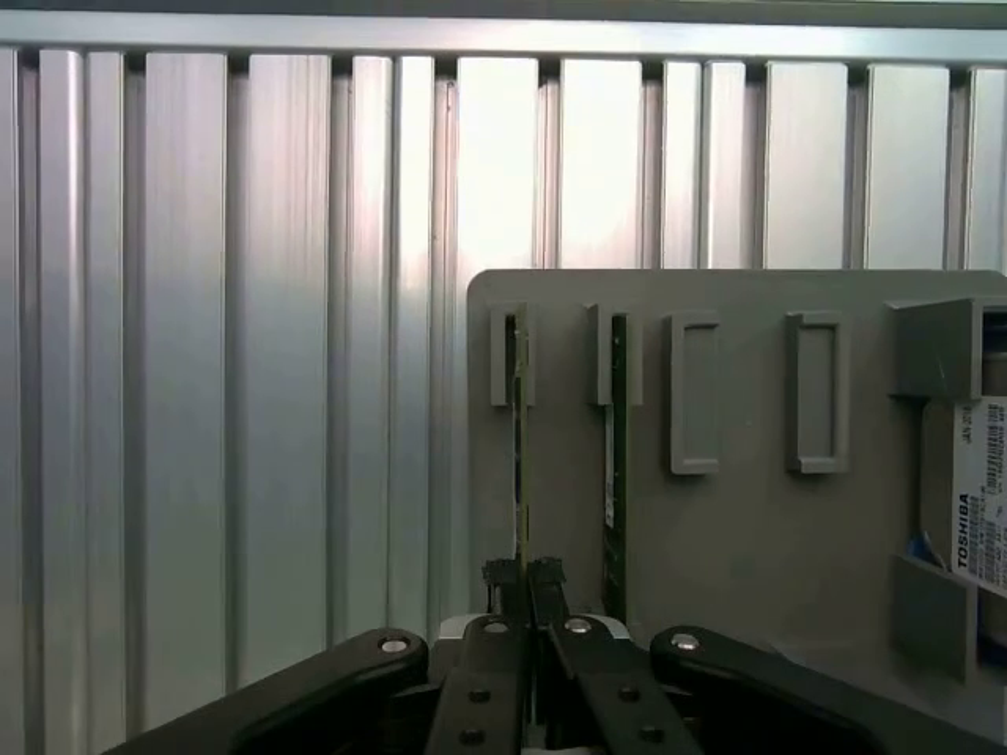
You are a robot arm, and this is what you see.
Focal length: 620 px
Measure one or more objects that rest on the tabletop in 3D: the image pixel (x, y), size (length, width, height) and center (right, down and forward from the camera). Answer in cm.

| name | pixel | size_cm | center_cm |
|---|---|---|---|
| gray plastic holder | [933, 611] | [3.5, 1.0, 4.3] | [14.9, 8.4, 22.0] |

